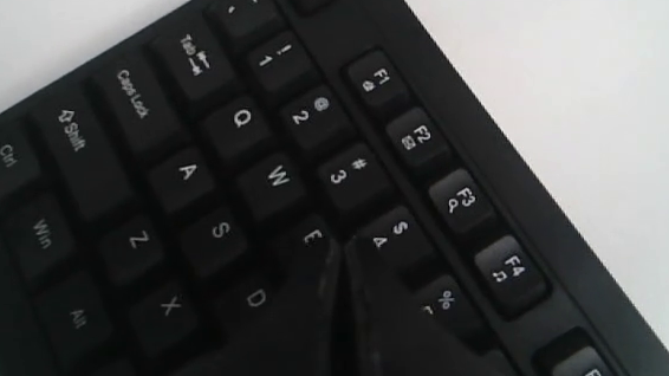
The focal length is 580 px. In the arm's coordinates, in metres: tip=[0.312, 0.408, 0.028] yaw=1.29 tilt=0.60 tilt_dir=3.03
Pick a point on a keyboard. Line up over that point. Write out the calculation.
Keyboard: pixel (288, 115)
Spot straight below the gripper: (346, 309)
Error right in the picture: about -0.016 m
Error up in the picture: about 0.047 m
Picture right, in the arm's axes = (cos(yaw), sin(yaw)) = (cos(1.29), sin(1.29)) = (0.277, 0.961)
Picture up, in the arm's axes = (-sin(yaw), cos(yaw)) = (-0.961, 0.277)
Move = error right * picture right + error up * picture up = -0.016 * (0.277, 0.961) + 0.047 * (-0.961, 0.277) = (-0.050, -0.002) m
Goal = tip + move = (0.312, 0.408) + (-0.050, -0.002) = (0.262, 0.406) m
Length of the move = sqrt((-0.050)^2 + (-0.002)^2) = 0.050 m
Already lined up (within 0.02 m)? 0.050 >= 0.02, so no
